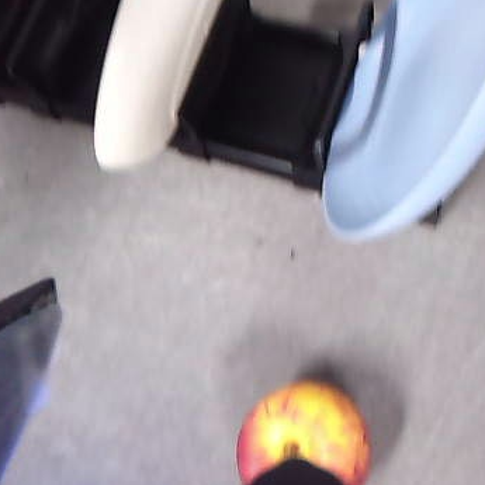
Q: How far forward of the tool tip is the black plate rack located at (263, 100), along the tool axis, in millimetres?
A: About 326 millimetres, forward only.
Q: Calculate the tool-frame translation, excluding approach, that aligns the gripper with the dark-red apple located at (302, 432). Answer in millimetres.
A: Shift 9 millimetres right and 172 millimetres down.
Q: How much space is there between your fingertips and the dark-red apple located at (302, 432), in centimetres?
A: About 22.5 centimetres.
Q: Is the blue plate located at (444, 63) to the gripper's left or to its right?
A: Right, judging by the image.
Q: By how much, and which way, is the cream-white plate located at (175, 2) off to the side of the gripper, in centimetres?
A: Something like 5.2 centimetres left.
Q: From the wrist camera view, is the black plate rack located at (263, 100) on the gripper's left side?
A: yes
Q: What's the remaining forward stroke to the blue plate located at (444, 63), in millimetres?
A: 239 millimetres or so.
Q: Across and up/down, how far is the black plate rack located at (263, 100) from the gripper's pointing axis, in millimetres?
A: Shift 16 millimetres left and 41 millimetres down.
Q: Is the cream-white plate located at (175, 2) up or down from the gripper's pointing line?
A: Move the gripper up.
